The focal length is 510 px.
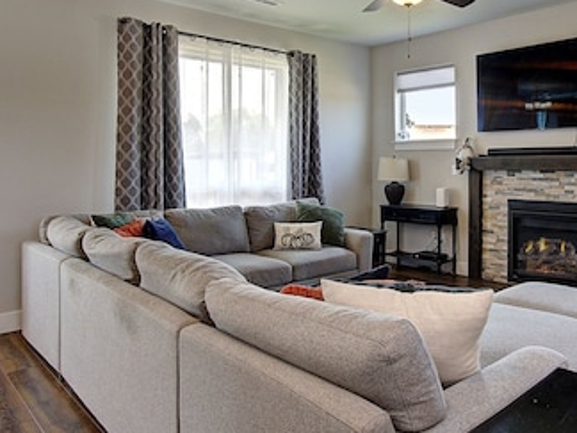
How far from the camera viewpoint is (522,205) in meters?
4.81

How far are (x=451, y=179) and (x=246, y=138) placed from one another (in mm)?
2316

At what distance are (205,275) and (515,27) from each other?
4397 millimetres

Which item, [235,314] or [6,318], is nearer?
[235,314]

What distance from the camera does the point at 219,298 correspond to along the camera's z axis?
172 centimetres

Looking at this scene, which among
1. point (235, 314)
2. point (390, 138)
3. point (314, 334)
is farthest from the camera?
point (390, 138)

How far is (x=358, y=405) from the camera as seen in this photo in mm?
1195

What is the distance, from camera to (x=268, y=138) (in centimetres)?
549

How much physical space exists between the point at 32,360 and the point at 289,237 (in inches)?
81.5

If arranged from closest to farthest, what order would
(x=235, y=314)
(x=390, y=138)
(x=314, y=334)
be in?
1. (x=314, y=334)
2. (x=235, y=314)
3. (x=390, y=138)

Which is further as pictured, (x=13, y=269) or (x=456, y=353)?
(x=13, y=269)

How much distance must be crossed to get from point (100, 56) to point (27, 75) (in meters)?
0.59

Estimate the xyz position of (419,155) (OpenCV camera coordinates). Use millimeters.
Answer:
(1593, -731, 5890)

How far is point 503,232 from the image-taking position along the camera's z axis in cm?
499

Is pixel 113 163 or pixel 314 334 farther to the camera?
pixel 113 163

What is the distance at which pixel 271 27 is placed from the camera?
544 cm

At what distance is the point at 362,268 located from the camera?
4.79 metres

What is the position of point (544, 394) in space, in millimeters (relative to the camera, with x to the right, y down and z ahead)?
(753, 521, 1434)

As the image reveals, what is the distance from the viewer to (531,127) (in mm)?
4701

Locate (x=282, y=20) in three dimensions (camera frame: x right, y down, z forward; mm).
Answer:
(-42, -2057, 5228)

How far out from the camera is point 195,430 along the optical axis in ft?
5.72

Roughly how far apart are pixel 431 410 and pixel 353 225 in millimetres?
5236

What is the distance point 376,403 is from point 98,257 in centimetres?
189
